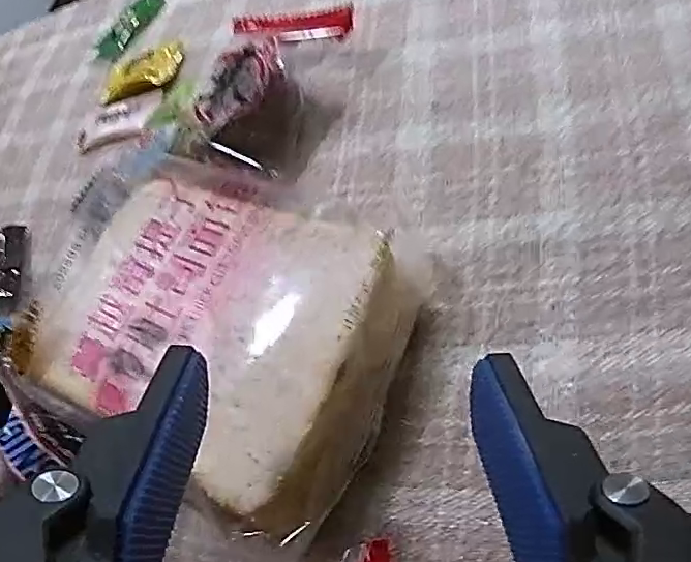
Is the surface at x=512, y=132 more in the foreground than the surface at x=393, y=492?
No
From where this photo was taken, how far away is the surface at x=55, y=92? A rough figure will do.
32 cm
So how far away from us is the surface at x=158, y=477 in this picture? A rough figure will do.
9 cm
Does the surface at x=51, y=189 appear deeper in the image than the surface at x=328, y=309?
Yes
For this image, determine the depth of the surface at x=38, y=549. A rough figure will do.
7 cm
